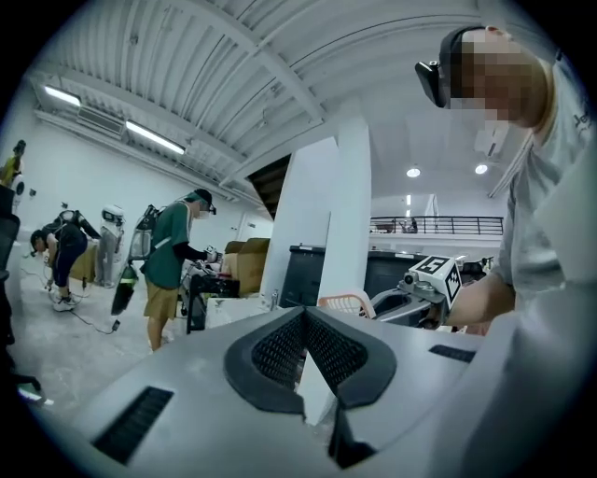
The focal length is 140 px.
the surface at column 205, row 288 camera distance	3.7ft.
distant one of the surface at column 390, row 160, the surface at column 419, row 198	The surface at column 419, row 198.
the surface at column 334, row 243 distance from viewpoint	2.8ft.
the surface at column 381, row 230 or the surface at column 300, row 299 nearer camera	The surface at column 300, row 299.
